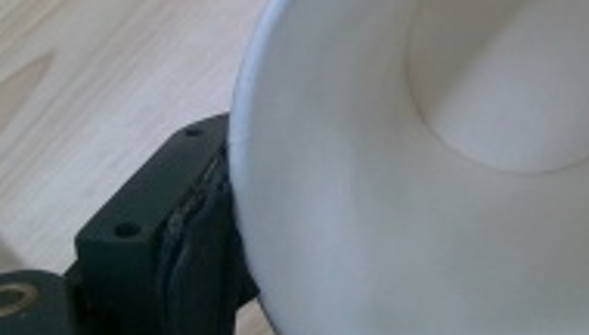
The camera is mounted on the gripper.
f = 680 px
Between the spot at pixel x=100, y=181 and the spot at pixel x=268, y=234, the one lying at greater depth is the spot at pixel x=100, y=181.
The spot at pixel x=261, y=97 sits 85 mm from the camera.
Looking through the camera, the spot at pixel x=485, y=327 is about 97 mm away.
The distance of the spot at pixel x=268, y=234 from the spot at pixel x=261, y=97 is about 18 mm.
Of the two, the spot at pixel x=345, y=190 and the spot at pixel x=144, y=82, the farther is the spot at pixel x=144, y=82.
